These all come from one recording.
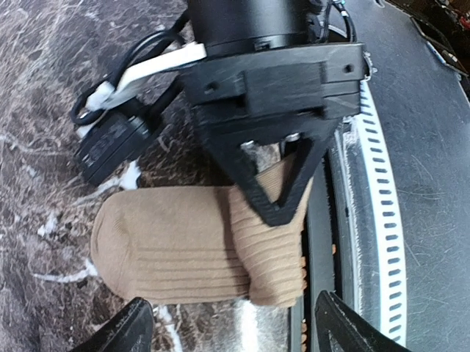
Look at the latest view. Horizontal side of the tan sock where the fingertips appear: right
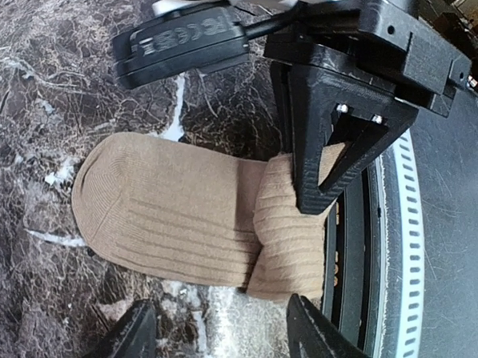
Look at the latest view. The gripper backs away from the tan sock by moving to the right.
